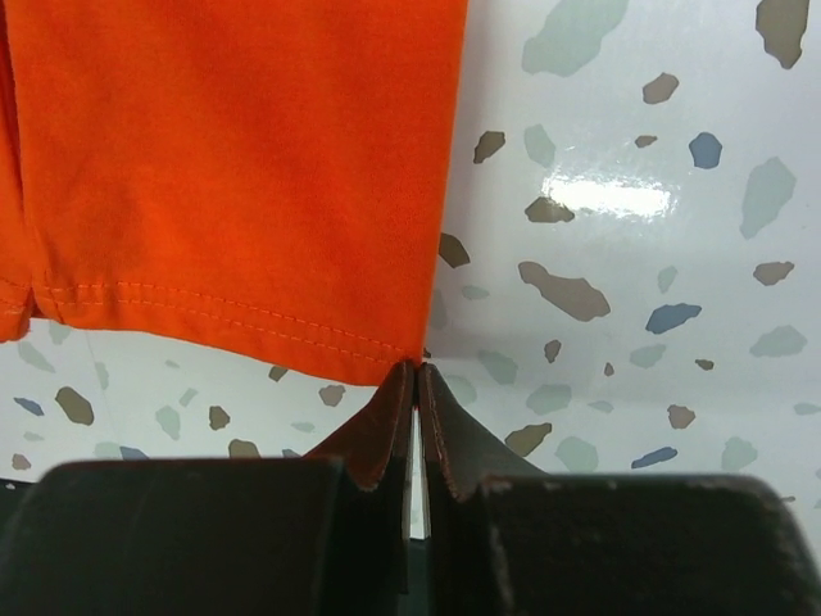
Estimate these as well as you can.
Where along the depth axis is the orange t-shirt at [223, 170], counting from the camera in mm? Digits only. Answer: 138
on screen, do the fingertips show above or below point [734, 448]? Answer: above
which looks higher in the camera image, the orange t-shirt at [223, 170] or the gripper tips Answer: the orange t-shirt at [223, 170]
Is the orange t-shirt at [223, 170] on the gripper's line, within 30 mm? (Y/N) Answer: N
